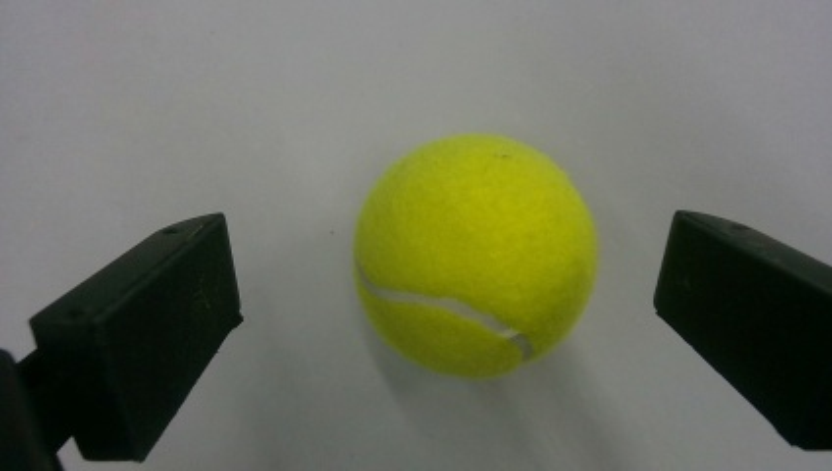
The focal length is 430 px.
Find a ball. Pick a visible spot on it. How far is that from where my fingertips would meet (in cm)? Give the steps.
Where the fingertips would meet: at (449, 260), depth ≈ 11.2 cm
Ball: at (475, 256), depth ≈ 9.1 cm
Ahead = object depth - fingertip depth = 9.1 - 11.2 = -2.1 cm
Right of the fingertips ≈ 0.4 cm
Down from the fingertips ≈ -0.2 cm
Distance = √(ahead² + right² + down²) = √((-2.1)² + 0.4² + (-0.2)²) = 2.1 cm
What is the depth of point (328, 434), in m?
0.145
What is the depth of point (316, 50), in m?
0.172
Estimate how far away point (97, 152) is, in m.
0.167
